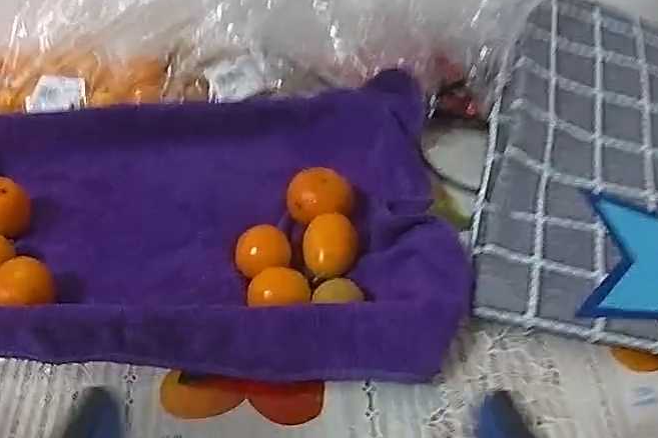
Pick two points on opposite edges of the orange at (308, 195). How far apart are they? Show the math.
True span ≈ 4.0 cm
Endpoints: (286, 200), (349, 186)
Apparent span = √((349 - 286)² + (200 - 186)²) = 65 px
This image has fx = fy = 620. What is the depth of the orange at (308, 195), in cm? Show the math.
Distance = focal length · true span / apparent span = 620 · 4.0 / 65 = 38.2 cm
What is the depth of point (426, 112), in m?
0.44
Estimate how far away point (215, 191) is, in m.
0.42
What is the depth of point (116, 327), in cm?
30.0
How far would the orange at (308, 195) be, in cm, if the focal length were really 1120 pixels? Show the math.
Distance = focal length · true span / apparent span = 1120 · 4.0 / 65 = 68.9 cm
